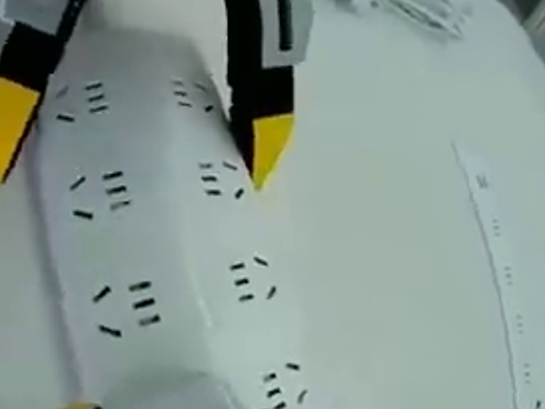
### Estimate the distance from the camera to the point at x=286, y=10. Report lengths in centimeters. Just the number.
16.1

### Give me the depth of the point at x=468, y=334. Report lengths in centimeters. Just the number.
26.7

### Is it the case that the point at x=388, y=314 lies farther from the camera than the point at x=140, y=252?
yes

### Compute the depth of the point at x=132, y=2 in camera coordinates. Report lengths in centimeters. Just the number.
24.3

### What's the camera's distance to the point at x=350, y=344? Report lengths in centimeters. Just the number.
21.5

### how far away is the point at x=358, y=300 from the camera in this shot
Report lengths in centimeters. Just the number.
22.9

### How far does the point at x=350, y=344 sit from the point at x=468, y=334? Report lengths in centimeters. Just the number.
11.2

